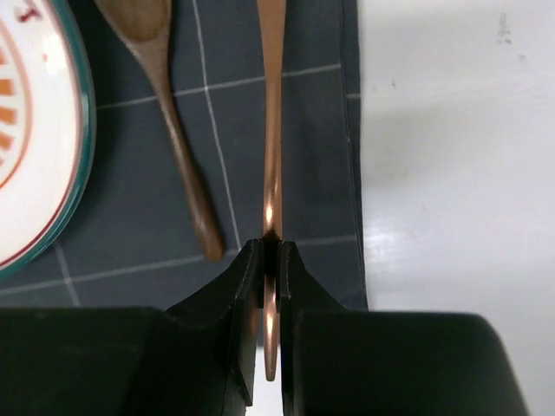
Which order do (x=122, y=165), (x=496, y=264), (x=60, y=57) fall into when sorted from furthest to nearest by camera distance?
(x=496, y=264) → (x=122, y=165) → (x=60, y=57)

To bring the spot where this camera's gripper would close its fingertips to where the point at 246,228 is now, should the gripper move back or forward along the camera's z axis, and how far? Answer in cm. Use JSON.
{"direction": "forward", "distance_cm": 3.7}

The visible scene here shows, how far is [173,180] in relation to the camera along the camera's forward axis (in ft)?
0.577

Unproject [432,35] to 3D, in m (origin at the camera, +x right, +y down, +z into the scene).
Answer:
(0.070, -0.081, 0.161)

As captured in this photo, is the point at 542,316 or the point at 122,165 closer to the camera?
the point at 122,165

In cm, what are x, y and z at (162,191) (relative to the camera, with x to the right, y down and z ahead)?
(-6.4, -0.7, 17.8)

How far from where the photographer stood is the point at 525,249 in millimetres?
200

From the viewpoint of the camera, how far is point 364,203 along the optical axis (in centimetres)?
18.6

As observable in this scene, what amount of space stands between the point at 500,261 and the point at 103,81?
0.779ft

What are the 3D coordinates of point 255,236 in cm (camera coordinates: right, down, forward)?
(-1.6, 1.7, 18.8)

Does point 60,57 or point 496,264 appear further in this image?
point 496,264

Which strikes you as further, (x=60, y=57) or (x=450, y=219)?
(x=450, y=219)

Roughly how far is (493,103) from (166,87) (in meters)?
0.164

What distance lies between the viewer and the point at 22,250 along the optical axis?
0.169m

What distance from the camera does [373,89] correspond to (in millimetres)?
168

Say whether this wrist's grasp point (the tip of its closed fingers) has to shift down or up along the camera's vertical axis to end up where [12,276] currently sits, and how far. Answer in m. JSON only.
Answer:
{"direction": "down", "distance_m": 0.020}

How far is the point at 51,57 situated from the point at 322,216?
0.148 m

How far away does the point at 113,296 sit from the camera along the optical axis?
0.640 feet

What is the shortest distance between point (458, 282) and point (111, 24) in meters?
0.229

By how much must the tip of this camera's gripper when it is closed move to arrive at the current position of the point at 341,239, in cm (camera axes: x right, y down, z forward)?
(3.7, 0.0, 4.1)

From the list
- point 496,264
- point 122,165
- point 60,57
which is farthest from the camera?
point 496,264

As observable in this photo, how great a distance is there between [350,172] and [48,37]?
0.152m

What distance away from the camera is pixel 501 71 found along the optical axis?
0.168m

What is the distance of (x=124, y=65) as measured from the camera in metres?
0.157

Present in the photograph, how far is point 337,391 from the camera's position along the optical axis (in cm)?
2.9

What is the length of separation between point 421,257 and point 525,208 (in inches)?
2.54

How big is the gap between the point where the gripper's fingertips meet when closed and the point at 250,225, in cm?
4.0
